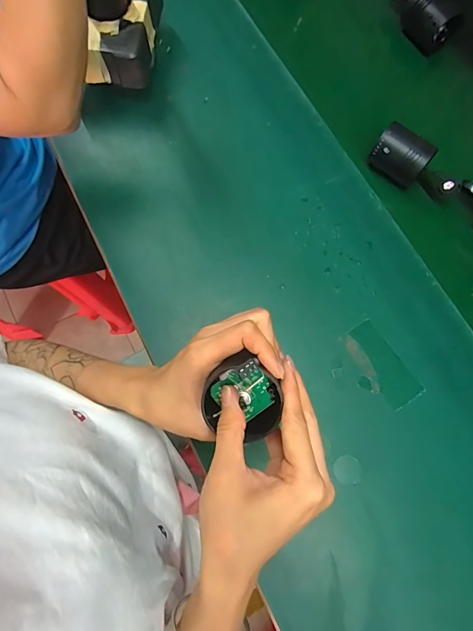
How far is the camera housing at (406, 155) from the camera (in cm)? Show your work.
Edges: (378, 139), (423, 170)
Physical size ≈ 7.0 cm
Apparent size = √((423 − 378)² + (170 − 139)²) = 55 px
Focal length ≈ 370 px
Depth = focal length × physical size / apparent size = 370 × 7.0 / 55 = 47.1 cm
